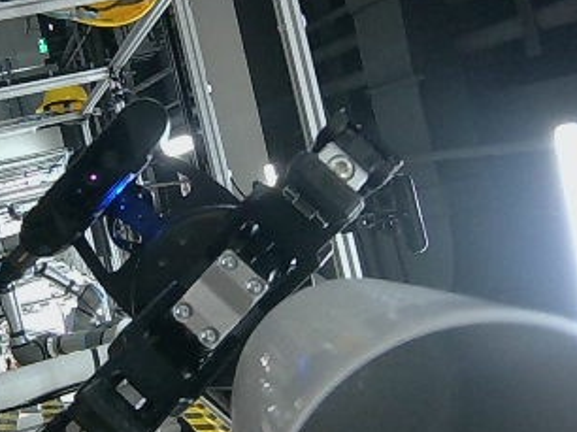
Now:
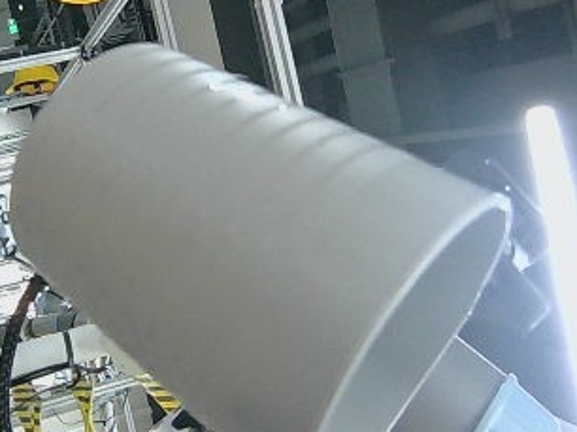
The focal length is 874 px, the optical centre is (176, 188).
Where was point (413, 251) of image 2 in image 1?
moved
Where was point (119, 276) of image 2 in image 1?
moved
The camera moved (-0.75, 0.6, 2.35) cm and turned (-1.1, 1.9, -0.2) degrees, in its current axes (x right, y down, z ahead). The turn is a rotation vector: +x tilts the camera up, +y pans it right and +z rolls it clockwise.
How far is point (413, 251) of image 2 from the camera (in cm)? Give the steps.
In image 1: it moved, so can't triangulate
Depth ≈ 21.4 cm
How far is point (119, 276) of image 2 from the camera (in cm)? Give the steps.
In image 1: it moved, so can't triangulate
Depth ≈ 25.4 cm
